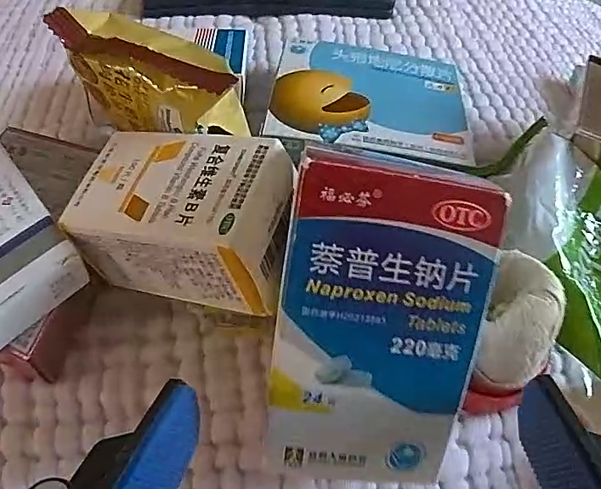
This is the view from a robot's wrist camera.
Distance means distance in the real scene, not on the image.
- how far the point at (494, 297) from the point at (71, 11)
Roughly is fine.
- 158mm.
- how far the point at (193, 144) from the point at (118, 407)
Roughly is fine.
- 82mm.
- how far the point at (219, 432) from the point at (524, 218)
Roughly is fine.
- 122mm.
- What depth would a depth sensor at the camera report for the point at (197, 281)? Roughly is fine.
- 141mm.
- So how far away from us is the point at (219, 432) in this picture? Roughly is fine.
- 149mm.
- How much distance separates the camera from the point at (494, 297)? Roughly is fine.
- 138mm.
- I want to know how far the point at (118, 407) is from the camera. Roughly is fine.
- 150mm.
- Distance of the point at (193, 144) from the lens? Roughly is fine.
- 145mm.
